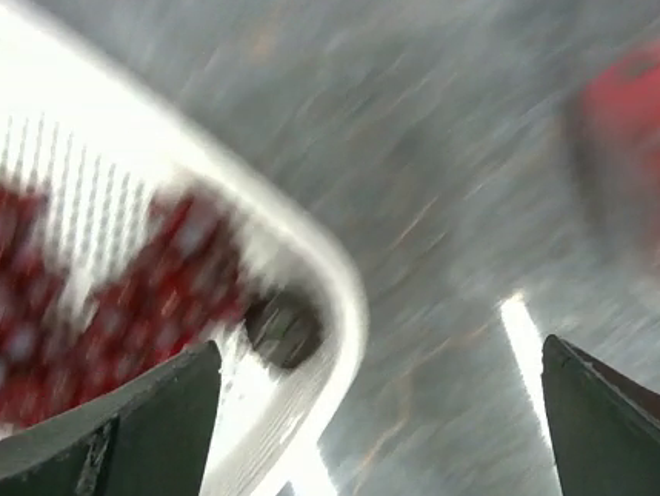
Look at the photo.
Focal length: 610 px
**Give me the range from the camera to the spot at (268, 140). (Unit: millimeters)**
Roughly 455 mm.

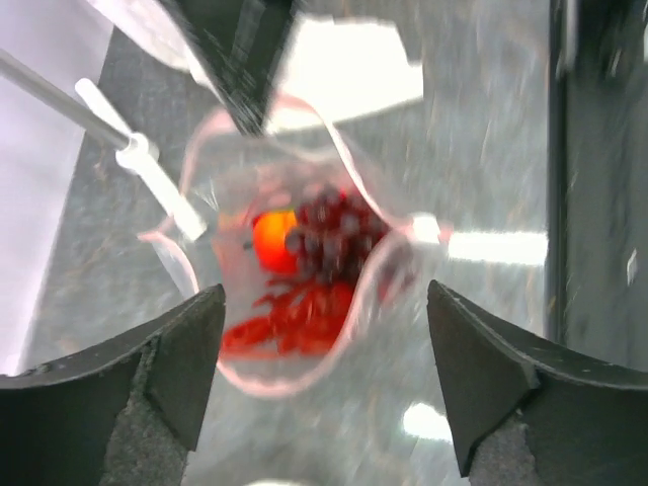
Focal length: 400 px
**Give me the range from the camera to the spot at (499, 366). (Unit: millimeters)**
Roughly 86 mm.

